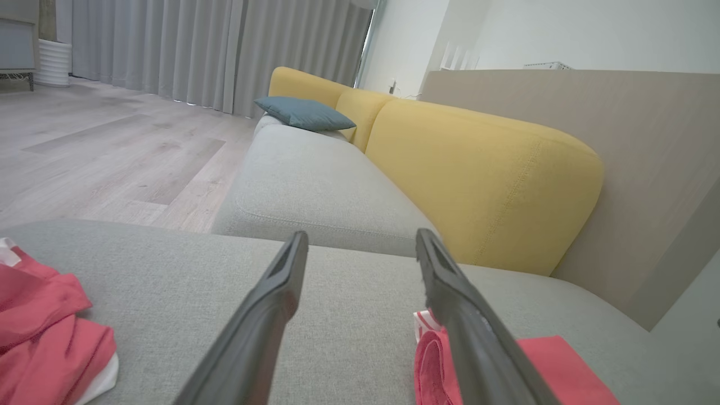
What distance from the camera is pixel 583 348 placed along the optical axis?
370 millimetres

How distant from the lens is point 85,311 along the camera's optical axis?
0.741 ft

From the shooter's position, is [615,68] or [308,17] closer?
[615,68]

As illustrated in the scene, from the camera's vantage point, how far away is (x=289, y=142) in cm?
108.8

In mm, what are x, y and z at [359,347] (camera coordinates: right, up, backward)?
(0, -131, -269)

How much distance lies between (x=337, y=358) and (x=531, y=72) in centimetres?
119.3

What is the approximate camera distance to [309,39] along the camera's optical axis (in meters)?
3.199

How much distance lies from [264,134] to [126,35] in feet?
9.770

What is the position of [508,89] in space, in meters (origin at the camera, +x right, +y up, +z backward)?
(0.602, 0.505, -1.094)

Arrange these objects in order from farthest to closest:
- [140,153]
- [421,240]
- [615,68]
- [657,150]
[140,153]
[615,68]
[657,150]
[421,240]

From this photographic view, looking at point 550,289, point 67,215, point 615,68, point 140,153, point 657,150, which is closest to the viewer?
point 550,289

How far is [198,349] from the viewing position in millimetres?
224

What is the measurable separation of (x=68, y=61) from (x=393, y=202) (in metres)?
3.314

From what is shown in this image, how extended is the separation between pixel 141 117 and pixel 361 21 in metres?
2.591

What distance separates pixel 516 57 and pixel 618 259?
1219 mm

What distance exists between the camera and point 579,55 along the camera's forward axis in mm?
1095

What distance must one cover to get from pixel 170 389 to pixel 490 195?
2.252ft

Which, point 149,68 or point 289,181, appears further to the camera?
point 149,68

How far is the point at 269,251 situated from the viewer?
1.294ft

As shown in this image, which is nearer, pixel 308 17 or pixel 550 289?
pixel 550 289

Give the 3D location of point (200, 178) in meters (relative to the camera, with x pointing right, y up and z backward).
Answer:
(-0.827, 0.190, -1.415)

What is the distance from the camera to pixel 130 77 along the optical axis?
2912 mm

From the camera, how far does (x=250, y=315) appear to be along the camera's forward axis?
6.9 centimetres
